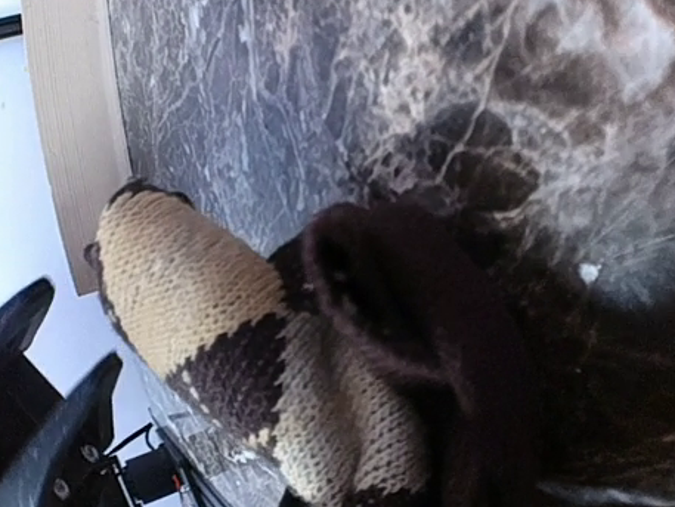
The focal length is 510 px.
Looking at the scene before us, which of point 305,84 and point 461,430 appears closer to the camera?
point 461,430

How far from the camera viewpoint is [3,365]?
160 millimetres

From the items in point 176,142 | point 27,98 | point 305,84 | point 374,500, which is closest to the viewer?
point 374,500

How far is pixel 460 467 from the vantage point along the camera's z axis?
64mm

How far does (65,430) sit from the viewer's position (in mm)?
124

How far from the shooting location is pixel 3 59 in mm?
733

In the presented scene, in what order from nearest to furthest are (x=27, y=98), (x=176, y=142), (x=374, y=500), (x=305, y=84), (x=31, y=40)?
(x=374, y=500)
(x=305, y=84)
(x=176, y=142)
(x=31, y=40)
(x=27, y=98)

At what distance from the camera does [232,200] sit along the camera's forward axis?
15.2 centimetres

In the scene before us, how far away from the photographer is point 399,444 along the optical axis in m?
0.066

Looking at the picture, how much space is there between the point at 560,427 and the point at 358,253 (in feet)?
0.129

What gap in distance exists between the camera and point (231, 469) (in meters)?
0.291

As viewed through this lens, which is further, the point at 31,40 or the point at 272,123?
the point at 31,40

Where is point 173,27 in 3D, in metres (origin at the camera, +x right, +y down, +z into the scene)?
(-0.059, -0.082, 0.164)

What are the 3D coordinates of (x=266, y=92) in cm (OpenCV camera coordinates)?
(-1.7, -3.8, 11.5)

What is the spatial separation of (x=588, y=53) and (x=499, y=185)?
0.022 metres

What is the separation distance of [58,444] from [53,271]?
0.731 metres

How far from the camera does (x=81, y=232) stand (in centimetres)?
28.1

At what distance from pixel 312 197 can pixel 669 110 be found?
7.8cm

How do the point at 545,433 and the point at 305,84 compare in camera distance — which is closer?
the point at 545,433

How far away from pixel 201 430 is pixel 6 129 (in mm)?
702

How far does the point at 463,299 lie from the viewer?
6.6cm

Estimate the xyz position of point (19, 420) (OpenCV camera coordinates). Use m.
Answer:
(-0.125, 0.064, 0.164)

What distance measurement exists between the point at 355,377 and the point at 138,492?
591mm
